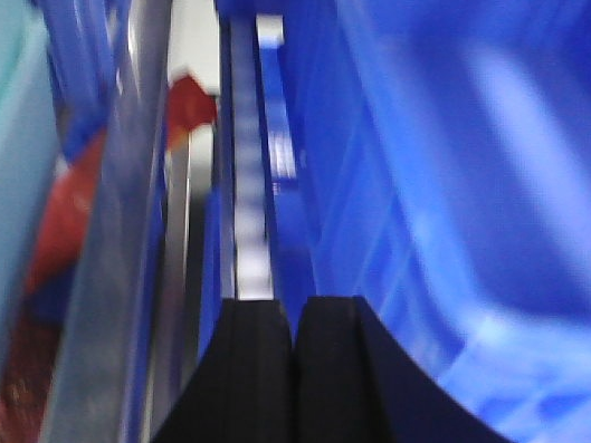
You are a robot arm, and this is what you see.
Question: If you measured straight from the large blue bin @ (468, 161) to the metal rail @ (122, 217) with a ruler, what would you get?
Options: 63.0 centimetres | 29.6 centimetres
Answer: 29.6 centimetres

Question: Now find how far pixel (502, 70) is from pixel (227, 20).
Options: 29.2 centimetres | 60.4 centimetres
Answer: 29.2 centimetres

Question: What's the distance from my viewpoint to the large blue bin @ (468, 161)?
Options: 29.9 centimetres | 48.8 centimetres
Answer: 48.8 centimetres

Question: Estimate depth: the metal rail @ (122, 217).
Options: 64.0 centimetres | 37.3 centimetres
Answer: 37.3 centimetres

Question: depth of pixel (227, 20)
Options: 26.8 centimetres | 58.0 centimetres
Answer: 58.0 centimetres

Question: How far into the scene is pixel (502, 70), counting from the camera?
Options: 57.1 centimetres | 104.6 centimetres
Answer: 57.1 centimetres

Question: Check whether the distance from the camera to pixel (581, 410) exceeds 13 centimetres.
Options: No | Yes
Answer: Yes

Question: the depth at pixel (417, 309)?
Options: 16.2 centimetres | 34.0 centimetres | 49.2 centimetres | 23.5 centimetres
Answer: 23.5 centimetres

